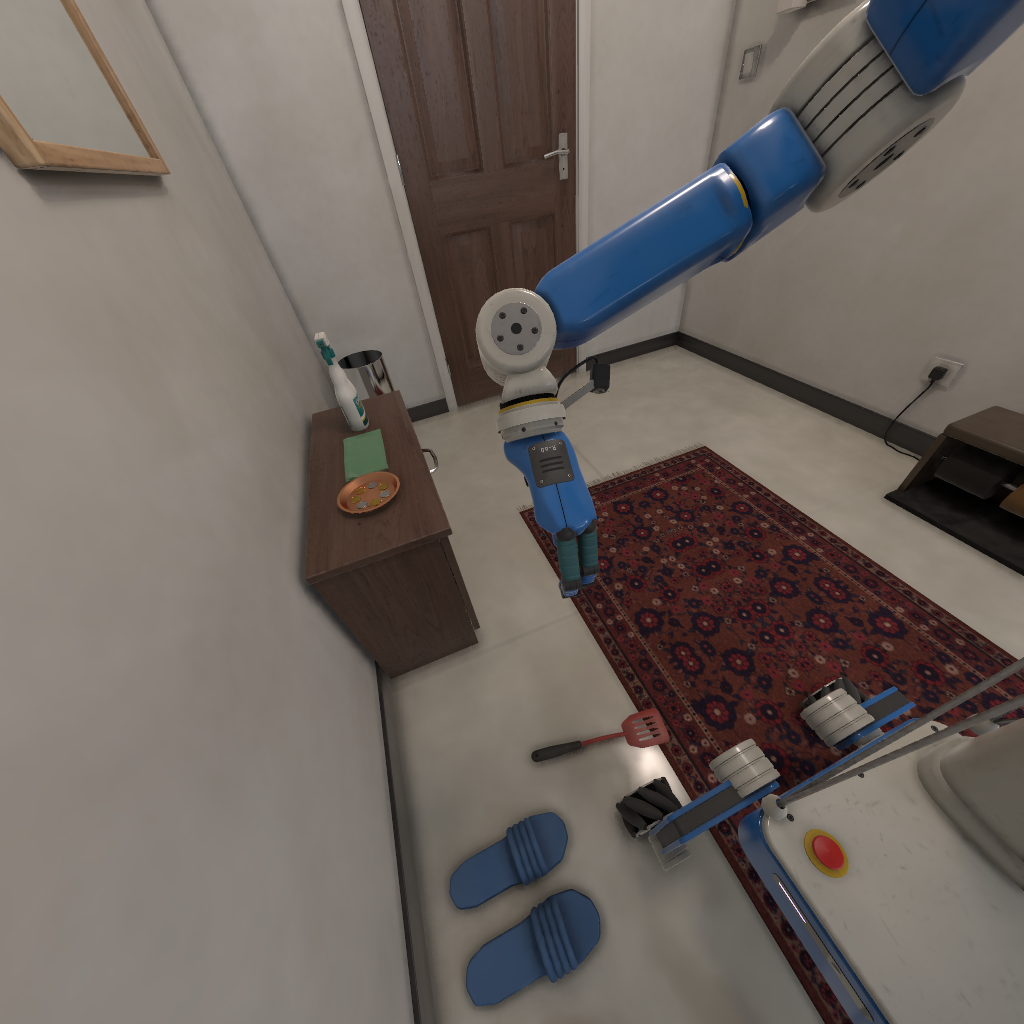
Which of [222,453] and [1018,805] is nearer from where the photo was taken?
[1018,805]

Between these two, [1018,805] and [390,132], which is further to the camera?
[390,132]

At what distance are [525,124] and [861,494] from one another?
1.97 metres

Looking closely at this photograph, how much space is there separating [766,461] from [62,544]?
191.0 cm

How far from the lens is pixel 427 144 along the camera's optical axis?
149.0 cm

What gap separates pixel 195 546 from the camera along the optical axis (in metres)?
0.48

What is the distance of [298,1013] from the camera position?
383mm

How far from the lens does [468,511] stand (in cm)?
155.9

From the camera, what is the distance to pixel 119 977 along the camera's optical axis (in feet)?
0.83

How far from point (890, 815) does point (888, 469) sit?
143.6cm

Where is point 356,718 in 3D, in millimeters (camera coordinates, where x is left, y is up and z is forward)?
(324, -431, 782)

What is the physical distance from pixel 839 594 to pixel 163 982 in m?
1.47

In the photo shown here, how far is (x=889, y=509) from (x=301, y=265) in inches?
95.83

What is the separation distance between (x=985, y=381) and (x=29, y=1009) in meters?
2.23

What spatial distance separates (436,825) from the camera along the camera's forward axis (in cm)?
83.1

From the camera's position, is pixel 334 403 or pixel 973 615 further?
pixel 334 403

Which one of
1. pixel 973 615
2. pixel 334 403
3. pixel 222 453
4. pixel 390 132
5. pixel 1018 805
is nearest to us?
pixel 1018 805

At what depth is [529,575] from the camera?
1287 millimetres

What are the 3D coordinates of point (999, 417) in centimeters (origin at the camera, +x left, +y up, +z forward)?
(-148.1, 28.7, 113.9)

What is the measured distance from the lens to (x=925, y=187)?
1229 mm

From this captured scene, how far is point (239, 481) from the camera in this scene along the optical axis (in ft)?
2.12

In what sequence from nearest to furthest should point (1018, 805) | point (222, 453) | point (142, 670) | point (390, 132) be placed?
1. point (142, 670)
2. point (1018, 805)
3. point (222, 453)
4. point (390, 132)

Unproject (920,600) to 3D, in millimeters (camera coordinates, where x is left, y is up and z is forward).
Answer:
(-1149, -249, 1054)
